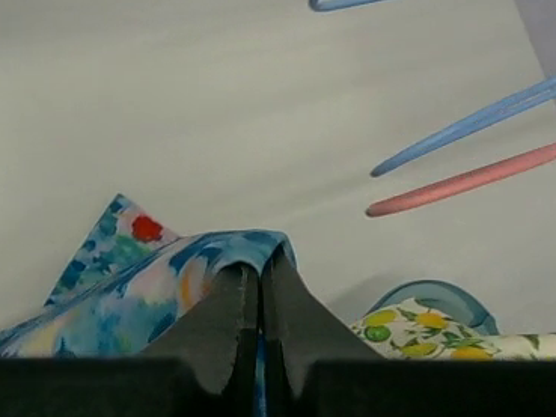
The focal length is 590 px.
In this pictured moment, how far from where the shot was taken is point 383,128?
60.3 centimetres

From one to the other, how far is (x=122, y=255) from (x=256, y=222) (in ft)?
0.396

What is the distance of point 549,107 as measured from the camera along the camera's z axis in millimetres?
724

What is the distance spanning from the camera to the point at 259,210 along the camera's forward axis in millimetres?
522

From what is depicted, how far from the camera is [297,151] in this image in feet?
1.811

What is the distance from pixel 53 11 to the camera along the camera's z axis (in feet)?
1.560

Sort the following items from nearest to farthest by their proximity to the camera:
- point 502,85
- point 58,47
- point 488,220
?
point 58,47, point 488,220, point 502,85

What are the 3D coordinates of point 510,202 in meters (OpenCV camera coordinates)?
(0.258, -0.007, 0.660)

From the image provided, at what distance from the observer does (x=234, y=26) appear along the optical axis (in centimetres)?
54.9

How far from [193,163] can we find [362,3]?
0.875 feet

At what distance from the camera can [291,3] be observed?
0.584 meters

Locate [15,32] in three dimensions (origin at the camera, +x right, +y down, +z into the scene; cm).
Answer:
(-21.0, -14.1, 45.8)

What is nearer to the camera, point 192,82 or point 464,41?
point 192,82

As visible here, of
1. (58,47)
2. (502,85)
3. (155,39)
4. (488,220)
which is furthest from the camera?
(502,85)

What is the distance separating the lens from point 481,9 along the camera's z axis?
2.321 feet

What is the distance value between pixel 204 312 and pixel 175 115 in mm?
425

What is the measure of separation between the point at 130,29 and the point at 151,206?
15.8 cm

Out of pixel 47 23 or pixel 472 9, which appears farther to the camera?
pixel 472 9

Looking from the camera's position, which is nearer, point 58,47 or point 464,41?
point 58,47

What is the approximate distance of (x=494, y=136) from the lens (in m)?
0.670

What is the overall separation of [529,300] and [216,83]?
1.330ft

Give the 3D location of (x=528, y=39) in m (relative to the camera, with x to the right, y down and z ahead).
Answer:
(0.314, -0.212, 0.733)

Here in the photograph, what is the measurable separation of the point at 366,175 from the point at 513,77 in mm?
264
